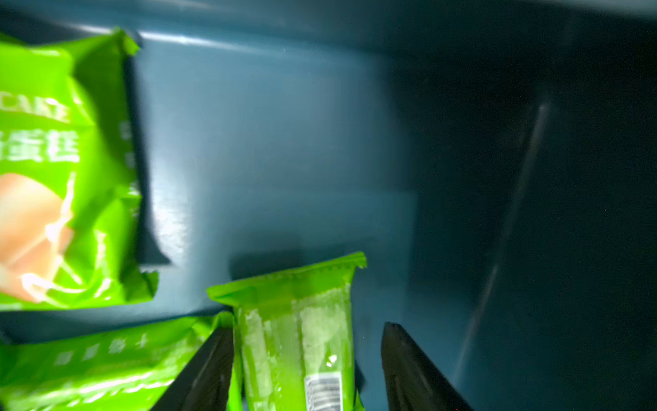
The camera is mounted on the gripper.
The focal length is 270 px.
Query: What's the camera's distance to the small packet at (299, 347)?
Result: It's about 10 cm away.
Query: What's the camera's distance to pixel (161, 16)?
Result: It's about 7 cm away.
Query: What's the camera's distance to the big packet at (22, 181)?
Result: It's about 6 cm away.
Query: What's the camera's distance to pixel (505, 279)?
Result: It's about 12 cm away.
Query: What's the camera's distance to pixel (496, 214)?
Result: It's about 12 cm away.
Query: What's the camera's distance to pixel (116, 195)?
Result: It's about 7 cm away.
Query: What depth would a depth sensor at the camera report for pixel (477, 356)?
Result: That's 14 cm.
